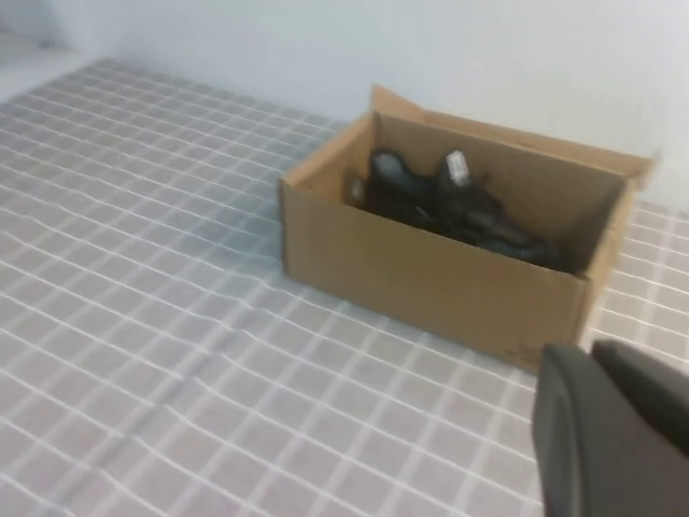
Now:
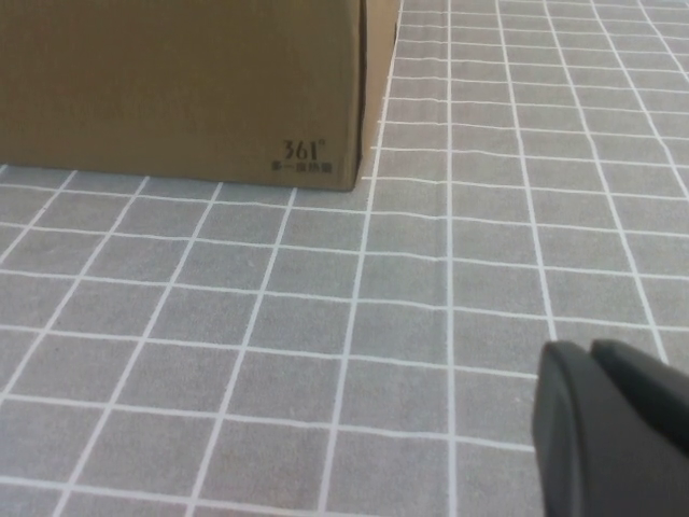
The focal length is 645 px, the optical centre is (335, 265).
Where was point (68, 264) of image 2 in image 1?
[378, 383]
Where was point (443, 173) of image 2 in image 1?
hidden
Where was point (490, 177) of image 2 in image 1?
hidden
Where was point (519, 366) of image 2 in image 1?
out of view
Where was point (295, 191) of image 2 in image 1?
[518, 370]
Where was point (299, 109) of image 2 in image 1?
[535, 330]
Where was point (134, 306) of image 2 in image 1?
[411, 423]
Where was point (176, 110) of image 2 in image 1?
[458, 307]
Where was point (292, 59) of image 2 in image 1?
[538, 305]
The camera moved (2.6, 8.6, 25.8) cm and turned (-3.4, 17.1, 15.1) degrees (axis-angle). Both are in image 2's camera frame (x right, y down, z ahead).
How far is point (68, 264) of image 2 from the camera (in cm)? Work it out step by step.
In image 1: (378, 383)
Lens distortion: small
Without the rotation = (378, 383) rotated by (3.4, -17.1, -15.1) degrees = (210, 356)
Disparity in x = 210 - 68 = 142 px
Pixels from centre = 210 - 335 = -125 px
Depth = (focal length * move right - pixels from centre * move ahead) / disparity = (645 * 2.6 - (-125) * 25.8) / 142 = (1677 - (-3225)) / 142 = 4902 / 142 = 34.5 cm
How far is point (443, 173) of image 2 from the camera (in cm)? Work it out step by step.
In image 1: hidden, so can't triangulate
Depth ≈ 42.1 cm
